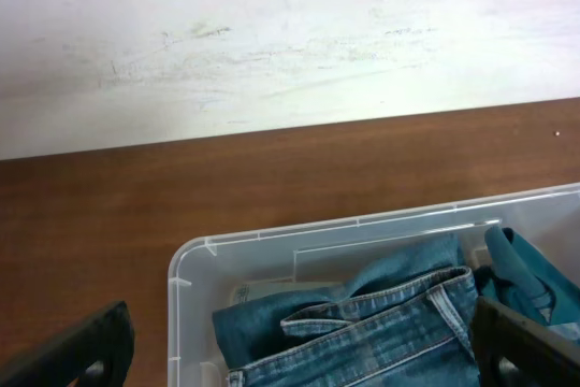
Q1. Left/right offset of the garment @ (x=523, y=283) with respect to the end effector?
A1. right: 0.167 m

Q2. Along the line the hand is pointing, how far ahead of the fingertips does the garment @ (x=523, y=283) lie?
A2. 0.135 m

